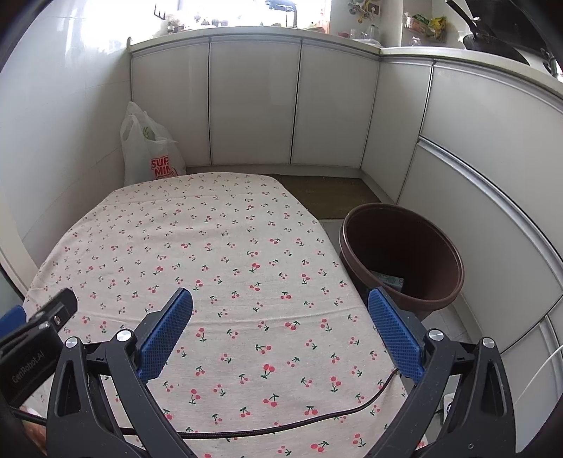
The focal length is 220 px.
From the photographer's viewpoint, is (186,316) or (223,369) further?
(223,369)

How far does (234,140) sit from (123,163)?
550mm

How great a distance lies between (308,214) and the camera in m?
0.440

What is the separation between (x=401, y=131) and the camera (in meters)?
0.742

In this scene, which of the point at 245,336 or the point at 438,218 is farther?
the point at 438,218

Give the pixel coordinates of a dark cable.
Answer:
[281, 428]

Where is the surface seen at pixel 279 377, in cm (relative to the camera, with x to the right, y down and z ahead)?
(-0.2, 15.9, 19.6)

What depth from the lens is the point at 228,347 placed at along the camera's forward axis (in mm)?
219

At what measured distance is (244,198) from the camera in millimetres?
467

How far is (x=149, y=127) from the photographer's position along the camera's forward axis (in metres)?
0.731

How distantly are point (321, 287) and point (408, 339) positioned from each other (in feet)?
0.776

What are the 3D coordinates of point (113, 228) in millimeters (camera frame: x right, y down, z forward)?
(-355, -4, 358)

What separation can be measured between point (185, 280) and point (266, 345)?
0.148m

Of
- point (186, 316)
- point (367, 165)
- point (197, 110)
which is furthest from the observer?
point (367, 165)

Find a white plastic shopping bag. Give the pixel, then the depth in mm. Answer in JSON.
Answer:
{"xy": [150, 155], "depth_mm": 746}

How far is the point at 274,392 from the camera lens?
181 millimetres

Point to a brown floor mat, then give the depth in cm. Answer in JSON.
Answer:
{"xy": [327, 194], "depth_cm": 103.1}

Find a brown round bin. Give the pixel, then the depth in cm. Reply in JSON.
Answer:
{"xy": [401, 261], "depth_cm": 47.5}

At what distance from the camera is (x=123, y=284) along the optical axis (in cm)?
26.5

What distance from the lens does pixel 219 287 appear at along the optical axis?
0.285 m

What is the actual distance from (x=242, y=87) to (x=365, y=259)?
85.9cm
